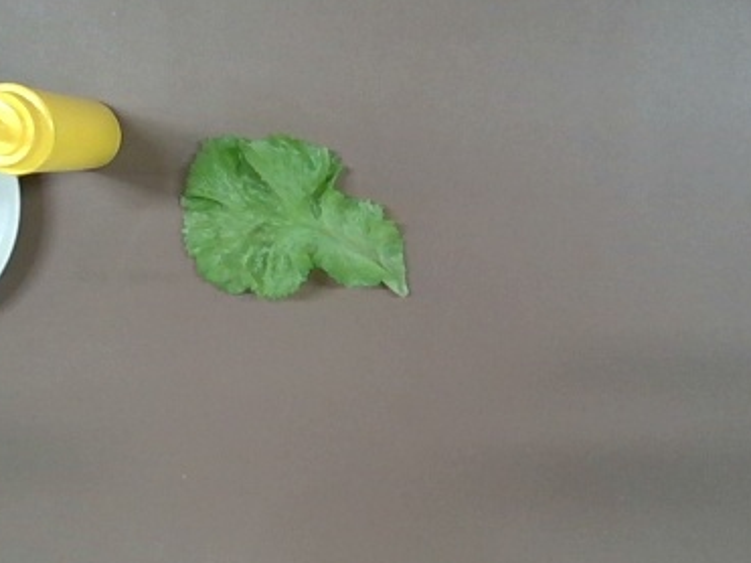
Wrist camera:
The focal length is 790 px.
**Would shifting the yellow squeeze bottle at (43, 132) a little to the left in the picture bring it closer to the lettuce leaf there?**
no

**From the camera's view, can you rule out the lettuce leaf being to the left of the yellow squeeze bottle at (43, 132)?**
yes

